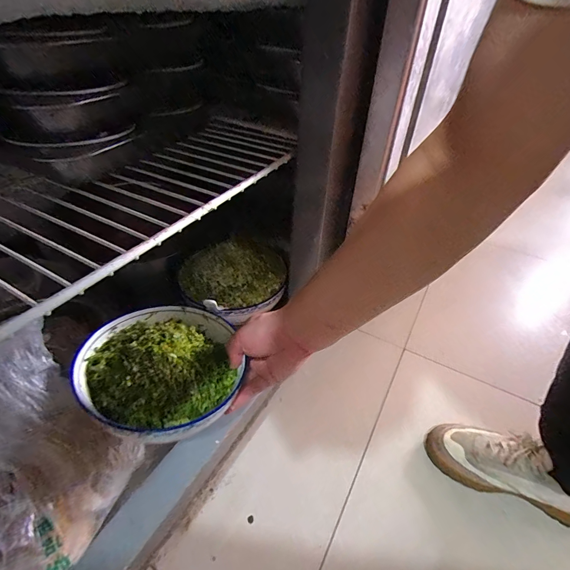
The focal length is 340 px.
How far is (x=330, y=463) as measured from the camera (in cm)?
61.0

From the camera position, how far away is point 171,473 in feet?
1.421

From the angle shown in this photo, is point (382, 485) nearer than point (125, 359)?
No

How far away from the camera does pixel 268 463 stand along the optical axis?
2.011 feet

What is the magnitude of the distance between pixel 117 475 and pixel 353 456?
0.403 m

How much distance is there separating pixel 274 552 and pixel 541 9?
0.682m

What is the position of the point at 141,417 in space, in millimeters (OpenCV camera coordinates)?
(-156, 144, 369)

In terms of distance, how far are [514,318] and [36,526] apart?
0.910m

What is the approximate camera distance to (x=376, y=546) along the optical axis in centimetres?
54.7

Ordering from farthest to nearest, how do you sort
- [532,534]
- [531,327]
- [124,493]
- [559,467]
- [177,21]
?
[531,327]
[532,534]
[559,467]
[124,493]
[177,21]

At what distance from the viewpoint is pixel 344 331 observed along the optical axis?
389 millimetres

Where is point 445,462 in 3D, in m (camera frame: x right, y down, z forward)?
(0.288, 0.318, 0.608)

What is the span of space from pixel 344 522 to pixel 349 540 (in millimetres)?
25

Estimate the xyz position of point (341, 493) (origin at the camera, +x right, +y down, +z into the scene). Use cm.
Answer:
(9.8, 35.8, 58.4)

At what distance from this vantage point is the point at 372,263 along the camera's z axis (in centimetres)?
33.7

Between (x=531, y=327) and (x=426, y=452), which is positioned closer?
(x=426, y=452)

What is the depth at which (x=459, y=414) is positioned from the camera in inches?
27.91

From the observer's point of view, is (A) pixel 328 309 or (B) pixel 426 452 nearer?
(A) pixel 328 309

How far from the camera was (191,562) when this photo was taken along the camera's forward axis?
0.514 meters

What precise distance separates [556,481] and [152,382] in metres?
0.602

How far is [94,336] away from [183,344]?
0.116 m

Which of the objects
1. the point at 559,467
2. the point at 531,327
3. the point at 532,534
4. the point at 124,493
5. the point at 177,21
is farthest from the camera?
the point at 531,327

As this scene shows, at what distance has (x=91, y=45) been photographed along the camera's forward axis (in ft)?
1.024
